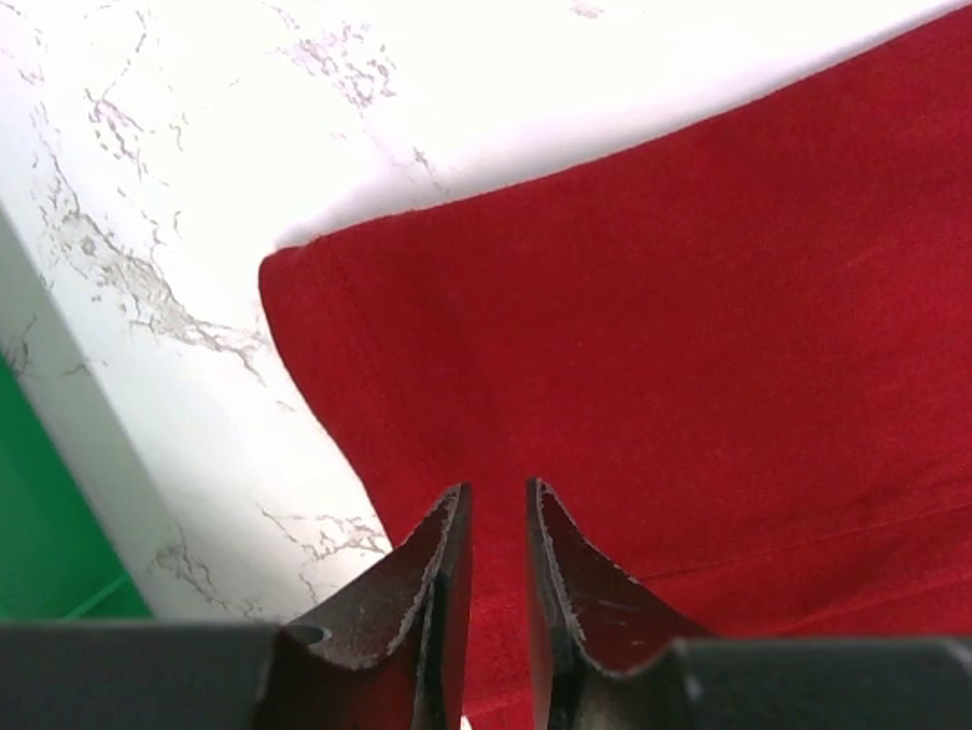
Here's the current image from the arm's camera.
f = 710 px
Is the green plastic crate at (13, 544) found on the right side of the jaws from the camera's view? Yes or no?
No
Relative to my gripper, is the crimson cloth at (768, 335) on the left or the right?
right
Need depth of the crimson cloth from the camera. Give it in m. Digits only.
0.169
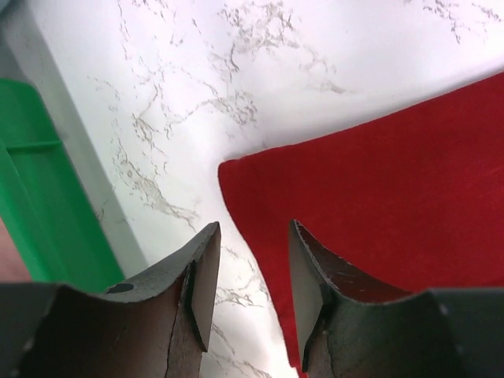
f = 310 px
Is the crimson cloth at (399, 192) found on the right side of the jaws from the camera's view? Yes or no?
Yes
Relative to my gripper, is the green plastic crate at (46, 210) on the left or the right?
left
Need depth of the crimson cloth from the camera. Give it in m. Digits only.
0.165
